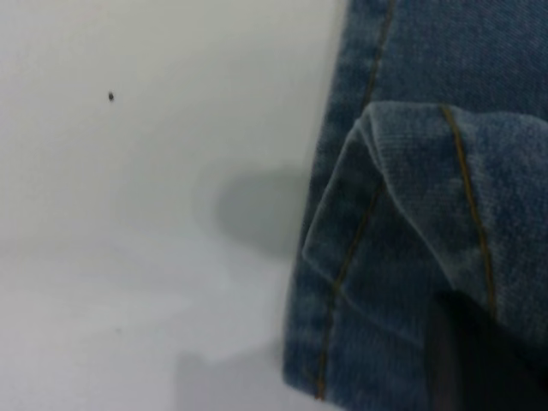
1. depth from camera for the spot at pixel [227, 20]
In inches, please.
7.6 in
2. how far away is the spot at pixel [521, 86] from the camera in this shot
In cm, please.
17.1 cm
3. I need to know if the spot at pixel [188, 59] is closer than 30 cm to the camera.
yes
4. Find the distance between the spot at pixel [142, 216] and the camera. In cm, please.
18.6 cm
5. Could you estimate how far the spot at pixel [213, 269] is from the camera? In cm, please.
17.8 cm
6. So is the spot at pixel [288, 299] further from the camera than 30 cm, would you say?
no
